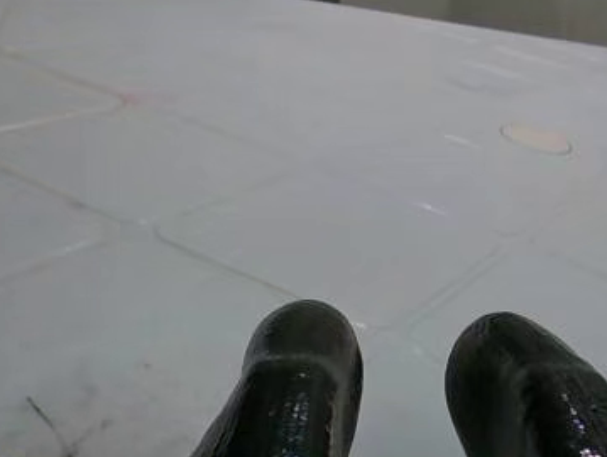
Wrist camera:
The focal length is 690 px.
the surface at (497, 48) to the surface at (276, 268) straight line ... 573 millimeters
closer to viewer the surface at (445, 44) vs the surface at (276, 268) ... the surface at (276, 268)
farther from viewpoint the surface at (371, 178) vs the surface at (497, 48) ... the surface at (497, 48)
distance from camera to the surface at (432, 324) ... 239 millimeters
